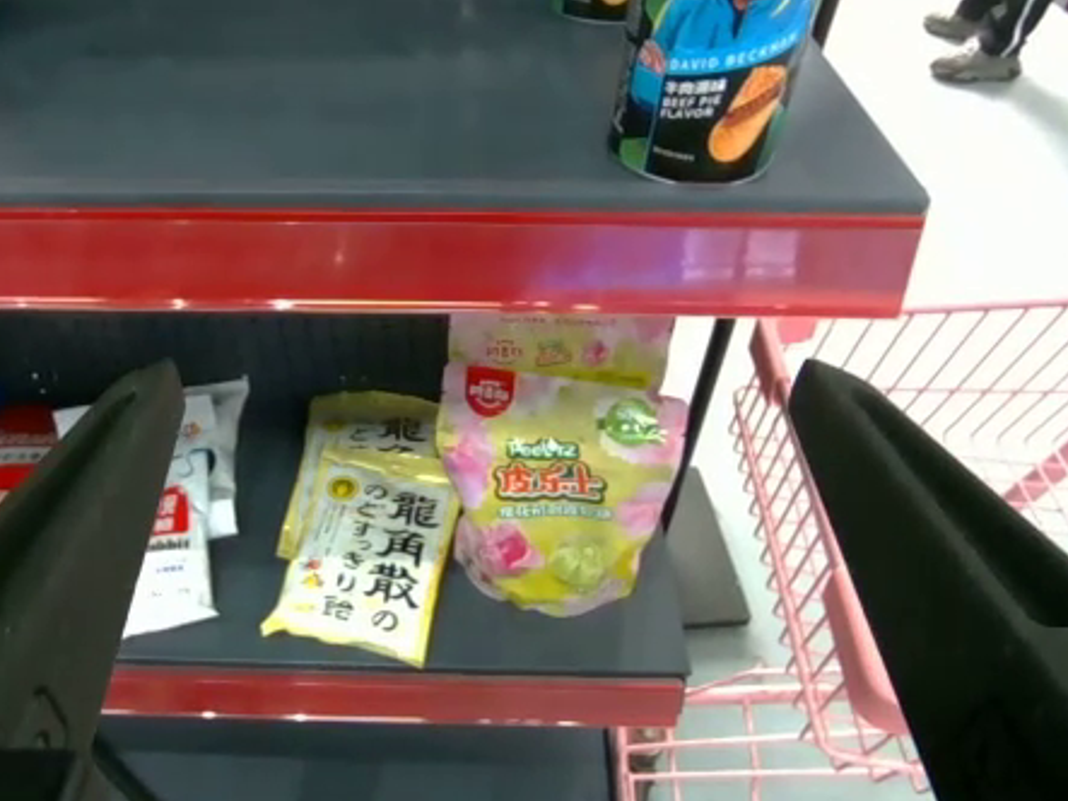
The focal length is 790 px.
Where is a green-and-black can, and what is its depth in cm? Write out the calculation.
Location: (717, 30)
Endpoints: (627, 62), (789, 88)
Size in pixels = √((789 - 627)² + (88 - 62)²) = 164 px
Actual size ≈ 5.8 cm
Depth = focal length · actual size / size in pixels = 790 · 5.8 / 164 = 27.9 cm
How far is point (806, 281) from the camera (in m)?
0.31
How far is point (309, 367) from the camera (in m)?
0.78
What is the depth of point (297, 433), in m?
0.78
